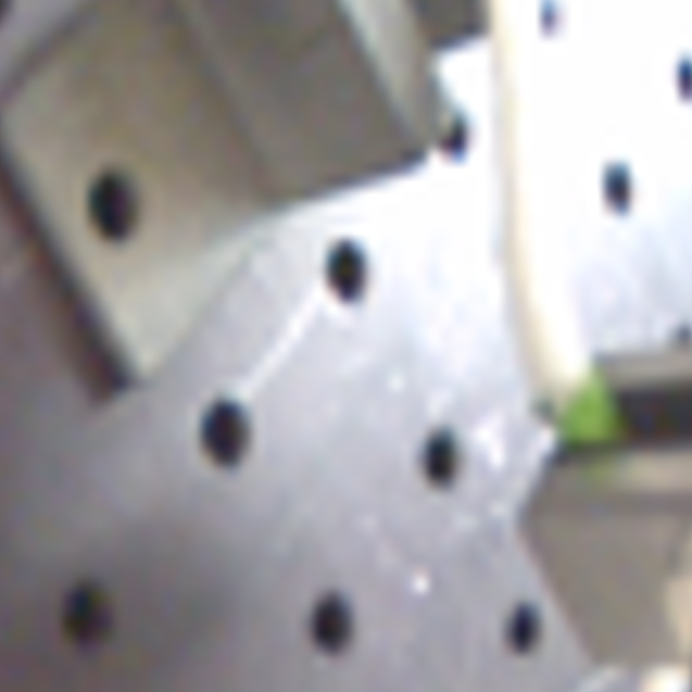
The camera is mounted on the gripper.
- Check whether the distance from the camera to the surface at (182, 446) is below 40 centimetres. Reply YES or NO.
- YES.
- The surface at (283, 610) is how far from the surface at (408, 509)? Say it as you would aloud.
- Two centimetres.
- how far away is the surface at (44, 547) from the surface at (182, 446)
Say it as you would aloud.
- Two centimetres.
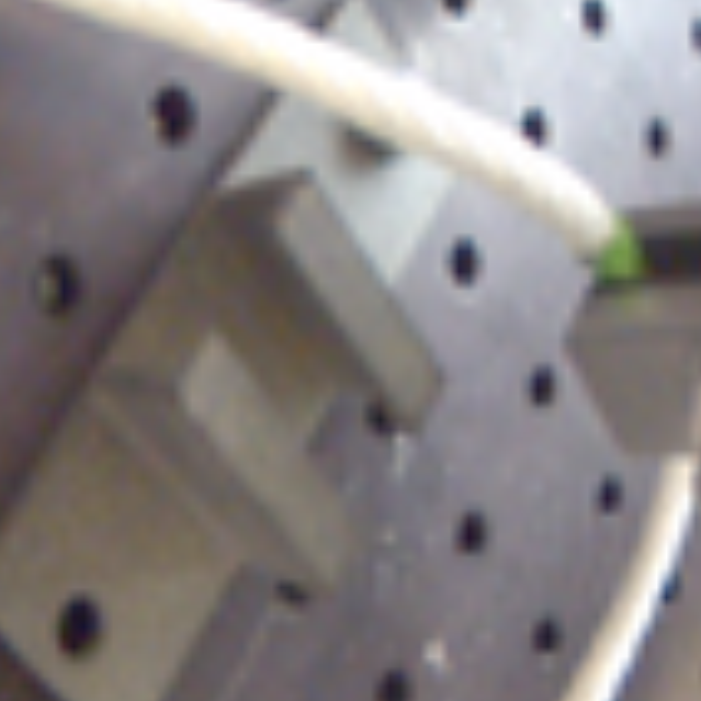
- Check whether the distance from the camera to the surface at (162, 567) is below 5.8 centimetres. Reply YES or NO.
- NO.
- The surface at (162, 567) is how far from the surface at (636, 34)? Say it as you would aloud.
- Thirteen centimetres.
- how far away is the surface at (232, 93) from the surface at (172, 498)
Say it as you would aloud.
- Five centimetres.
